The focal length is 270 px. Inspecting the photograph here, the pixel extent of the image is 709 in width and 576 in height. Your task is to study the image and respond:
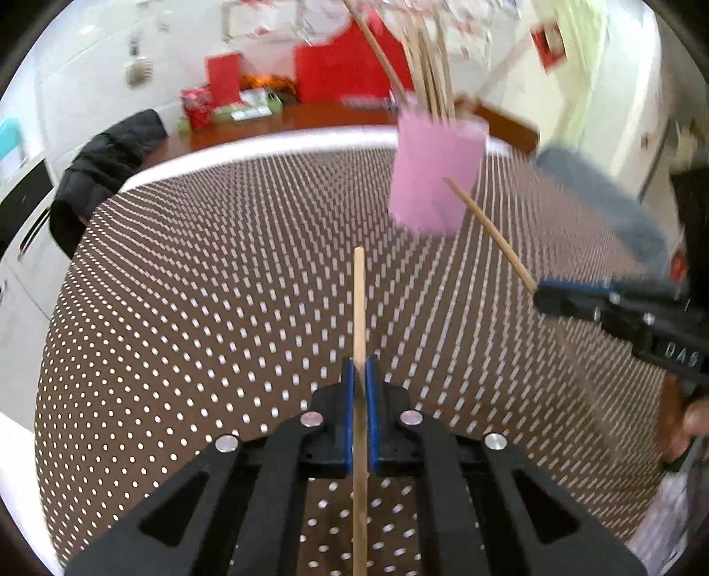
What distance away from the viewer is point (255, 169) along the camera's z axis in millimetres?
322

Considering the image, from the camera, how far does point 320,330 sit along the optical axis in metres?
0.18

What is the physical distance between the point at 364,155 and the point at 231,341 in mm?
330

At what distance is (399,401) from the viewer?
3.63 inches

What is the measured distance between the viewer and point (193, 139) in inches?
17.41

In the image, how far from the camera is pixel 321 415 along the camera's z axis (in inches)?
3.15

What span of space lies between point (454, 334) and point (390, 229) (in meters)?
0.12

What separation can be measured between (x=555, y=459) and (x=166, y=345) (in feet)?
0.91

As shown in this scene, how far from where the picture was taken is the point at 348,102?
679 mm

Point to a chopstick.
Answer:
(360, 301)

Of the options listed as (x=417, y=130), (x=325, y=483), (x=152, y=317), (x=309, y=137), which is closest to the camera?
(x=325, y=483)

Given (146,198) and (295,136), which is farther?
(295,136)

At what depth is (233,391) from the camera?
0.14 m

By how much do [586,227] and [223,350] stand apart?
0.53 meters

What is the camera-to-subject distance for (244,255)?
21.5cm

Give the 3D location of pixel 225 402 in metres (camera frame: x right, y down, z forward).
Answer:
(-0.078, 0.062, 0.139)

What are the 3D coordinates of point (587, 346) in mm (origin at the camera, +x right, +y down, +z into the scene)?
(214, 46, 182)

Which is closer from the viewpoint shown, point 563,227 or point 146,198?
point 146,198
